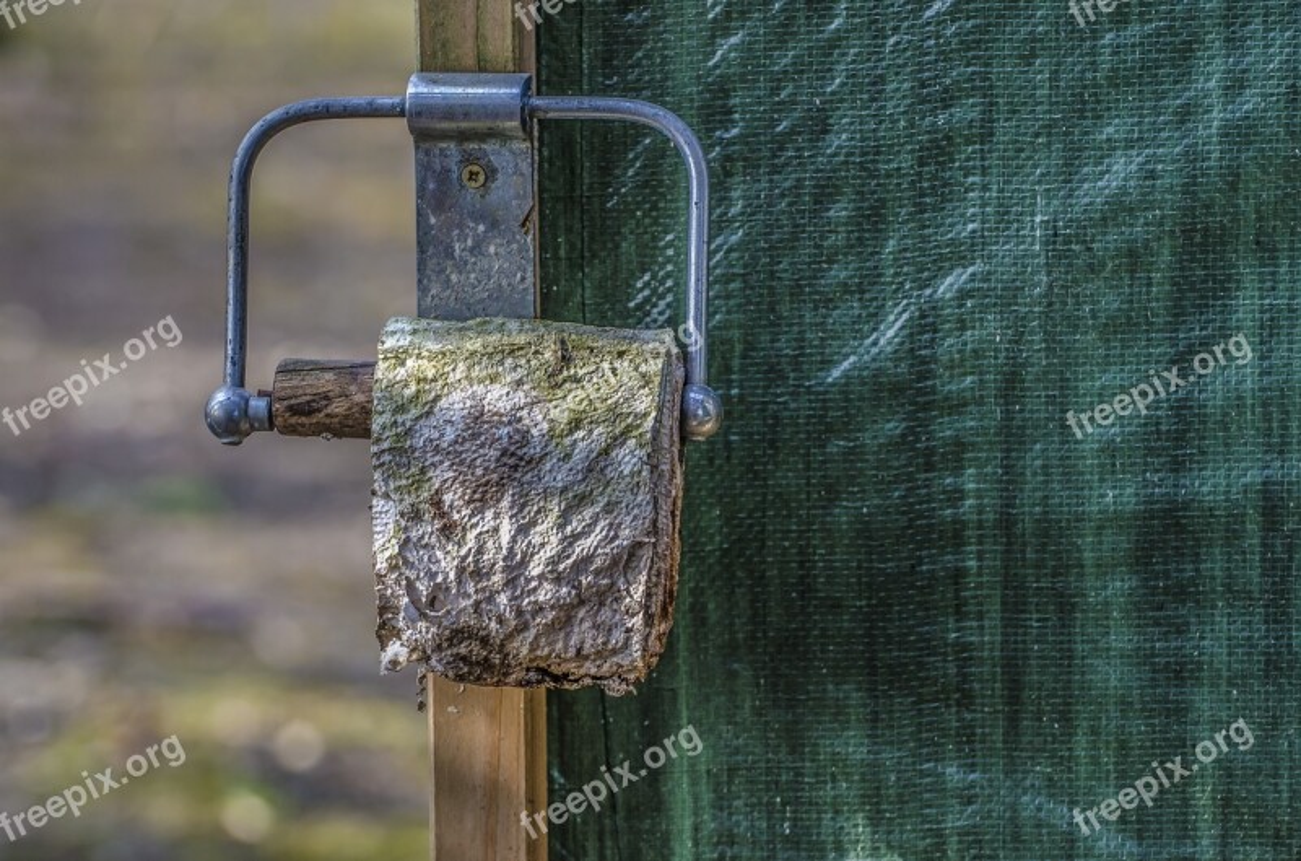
**With the gripper opened to 1 cm, will the wooden dowel at 324,397 fit between the fingers? Write 1 for yes and 0 for no.**
0

**What is the true length of the toilet paper holder at 465,215, not its size in pixels? Answer in a sentence.**
I make the toilet paper holder at 465,215 about 15.1 cm.

**distance camera the metal mounting plate at 475,196
Answer in a sentence.**
Its depth is about 65.0 cm.

**What width must the gripper clear to close on the metal mounting plate at 475,196? Tell me briefly.**
Maybe 3.8 cm.

